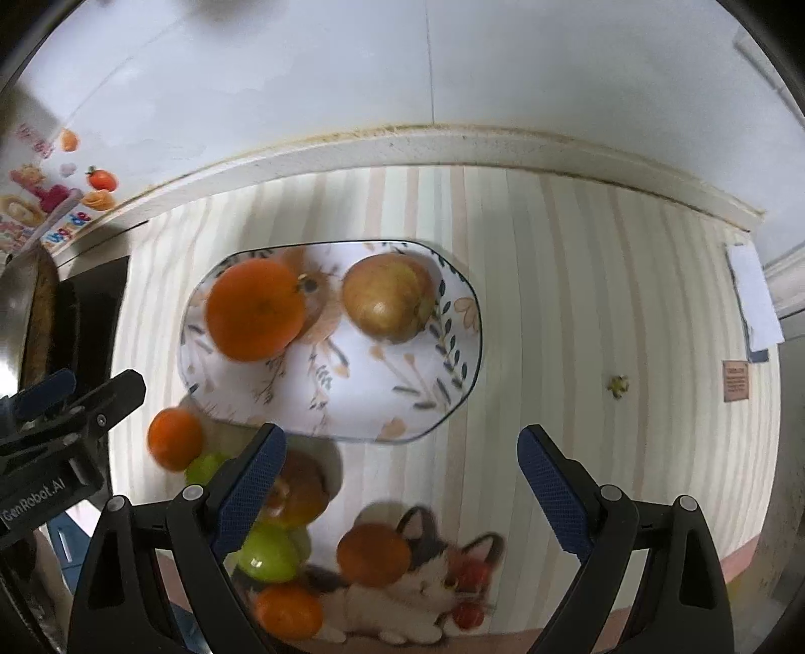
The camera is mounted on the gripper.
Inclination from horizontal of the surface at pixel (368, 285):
17°
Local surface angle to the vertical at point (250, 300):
73°
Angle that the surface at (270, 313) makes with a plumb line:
52°
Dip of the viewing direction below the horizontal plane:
75°
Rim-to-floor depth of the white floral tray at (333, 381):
2 cm
